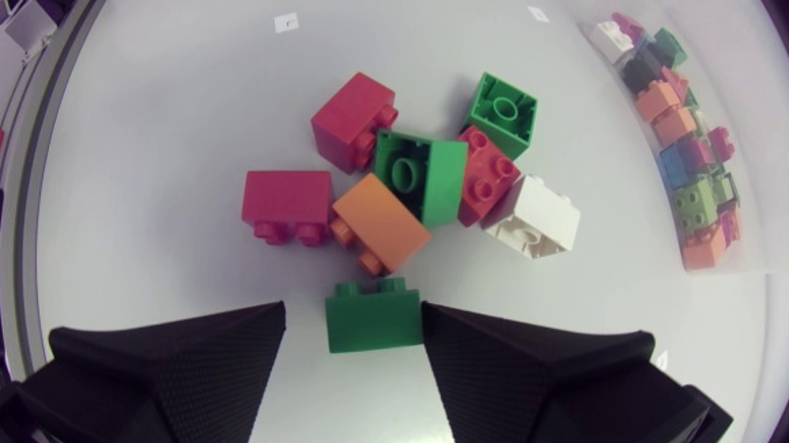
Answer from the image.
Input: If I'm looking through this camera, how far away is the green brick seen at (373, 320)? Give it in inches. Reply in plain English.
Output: From the viewpoint of this photo, the green brick seen at (373, 320) is 3.9 in away.
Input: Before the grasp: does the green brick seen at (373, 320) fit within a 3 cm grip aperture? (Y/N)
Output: Y
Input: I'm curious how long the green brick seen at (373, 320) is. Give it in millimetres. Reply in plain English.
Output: Lengthwise, the green brick seen at (373, 320) comes in at around 31 mm.
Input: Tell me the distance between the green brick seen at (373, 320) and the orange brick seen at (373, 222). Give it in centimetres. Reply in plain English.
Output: A straight line from the green brick seen at (373, 320) to the orange brick seen at (373, 222) would be 3.3 cm long.
